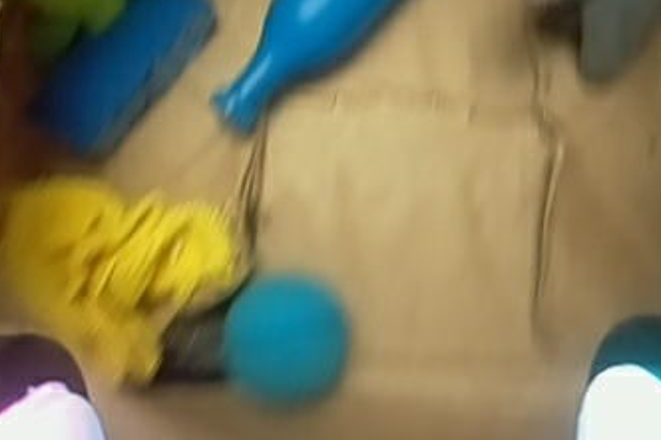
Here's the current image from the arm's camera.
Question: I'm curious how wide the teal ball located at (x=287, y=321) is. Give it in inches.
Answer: ~1.5 inches.

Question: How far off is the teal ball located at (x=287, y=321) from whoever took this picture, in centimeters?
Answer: ~20.0 centimeters.

